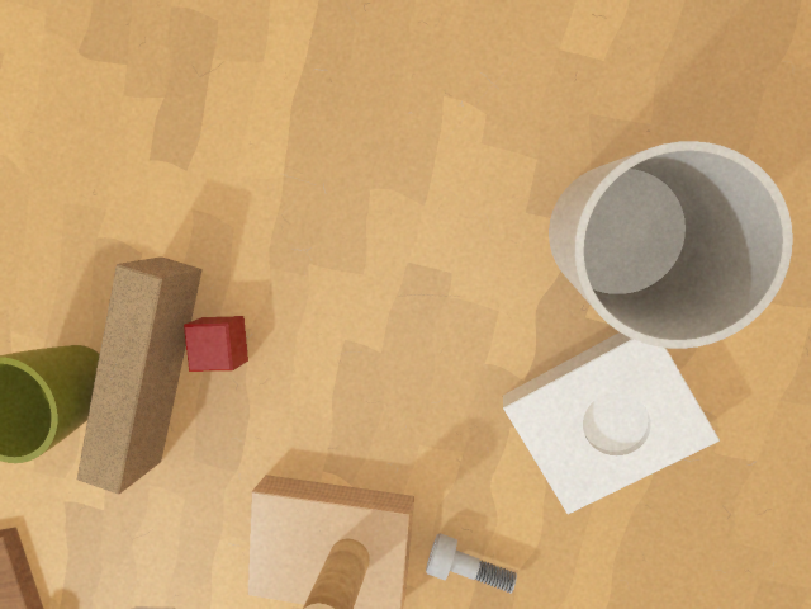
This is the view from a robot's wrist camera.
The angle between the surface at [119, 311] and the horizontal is 0 degrees.
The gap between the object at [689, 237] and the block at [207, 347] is 14.6 centimeters.
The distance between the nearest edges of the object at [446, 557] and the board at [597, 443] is 4.2 centimeters.
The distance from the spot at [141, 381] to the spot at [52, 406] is 3.7 centimeters.
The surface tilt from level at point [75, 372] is 83 degrees.
